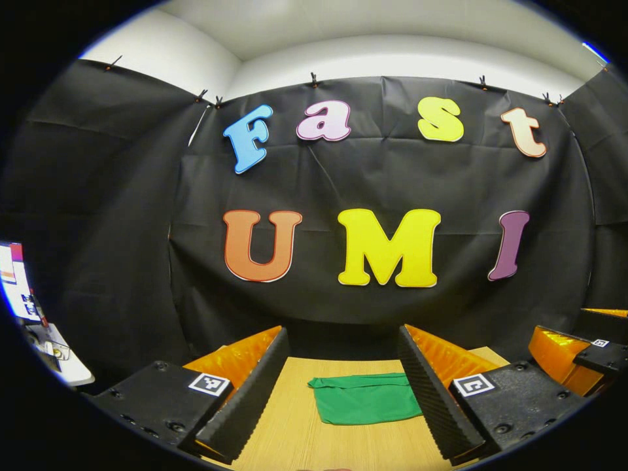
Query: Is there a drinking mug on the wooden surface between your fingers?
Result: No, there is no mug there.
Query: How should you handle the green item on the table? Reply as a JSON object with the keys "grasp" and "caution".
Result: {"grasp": "Pinch a raised edge or fold of the fabric between both fingers, then lift slowly", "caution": "It looks soft and flat, so expect it to droop and avoid pressing the fingertips hard into the table"}
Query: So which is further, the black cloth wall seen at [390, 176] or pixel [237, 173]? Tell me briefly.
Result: pixel [237, 173]
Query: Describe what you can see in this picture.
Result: A wooden tabletop with a green fabric item on it sits between two black and orange gripper fingers, in front of a black cloth backdrop decorated with colourful letters reading 'Fast UMI'.
